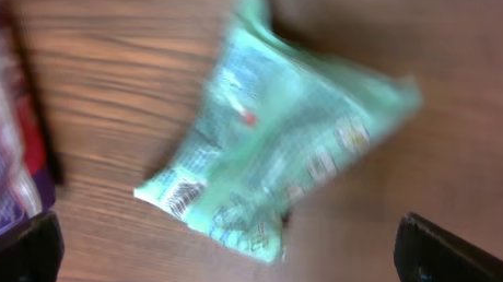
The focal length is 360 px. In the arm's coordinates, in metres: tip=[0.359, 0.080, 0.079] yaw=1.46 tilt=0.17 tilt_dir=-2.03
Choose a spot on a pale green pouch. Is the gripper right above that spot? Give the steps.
Pale green pouch: pixel (301, 109)
Going straight down, the gripper lands at: (249, 134)
Offset right in the picture: about 0.021 m
Offset up in the picture: about 0.014 m
Picture right, in the arm's axes = (cos(yaw), sin(yaw)) = (cos(1.46), sin(1.46)) = (0.111, 0.994)
Picture up, in the arm's axes = (-sin(yaw), cos(yaw)) = (-0.994, 0.111)
Move = offset right * picture right + offset up * picture up = 0.021 * (0.111, 0.994) + 0.014 * (-0.994, 0.111) = (-0.012, 0.022) m
Target = tip + move = (0.359, 0.080) + (-0.012, 0.022) = (0.347, 0.102) m
Distance to move = sqrt((-0.012)^2 + 0.022^2) = 0.025 m
Lined up (within 0.02 m)? 0.025 >= 0.02, so no
